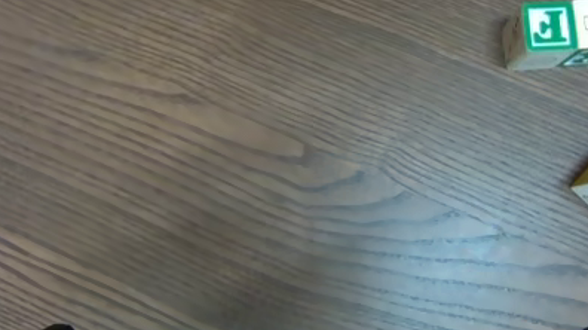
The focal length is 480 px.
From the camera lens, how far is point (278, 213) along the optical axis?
29.6cm

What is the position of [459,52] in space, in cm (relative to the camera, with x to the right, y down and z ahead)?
(10.6, -7.2, 30.7)

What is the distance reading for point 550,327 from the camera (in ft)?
0.900

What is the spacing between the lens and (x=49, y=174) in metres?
0.309

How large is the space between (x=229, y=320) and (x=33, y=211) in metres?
0.140

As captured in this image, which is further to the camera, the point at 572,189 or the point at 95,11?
the point at 95,11

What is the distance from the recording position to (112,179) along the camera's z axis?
306mm

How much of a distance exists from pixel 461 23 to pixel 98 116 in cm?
24.0

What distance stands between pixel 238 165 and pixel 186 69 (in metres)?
0.072

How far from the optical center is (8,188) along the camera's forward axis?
1.015ft

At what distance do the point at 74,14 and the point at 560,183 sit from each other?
33.0cm

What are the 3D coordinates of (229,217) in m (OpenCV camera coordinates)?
(-0.039, 0.033, 0.297)

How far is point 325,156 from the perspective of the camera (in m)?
0.300

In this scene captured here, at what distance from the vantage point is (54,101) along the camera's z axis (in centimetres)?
31.8

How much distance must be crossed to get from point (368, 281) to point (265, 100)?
13.0 centimetres

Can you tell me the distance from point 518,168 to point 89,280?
27.2 cm

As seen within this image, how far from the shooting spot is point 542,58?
28.4 centimetres

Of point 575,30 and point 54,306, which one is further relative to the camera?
point 54,306

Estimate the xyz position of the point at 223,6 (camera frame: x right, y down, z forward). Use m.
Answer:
(-0.046, -0.103, 0.322)

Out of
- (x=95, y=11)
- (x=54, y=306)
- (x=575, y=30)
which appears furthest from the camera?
(x=95, y=11)

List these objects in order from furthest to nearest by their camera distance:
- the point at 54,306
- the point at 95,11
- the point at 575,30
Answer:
the point at 95,11 → the point at 54,306 → the point at 575,30

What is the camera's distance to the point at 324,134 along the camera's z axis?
0.993ft
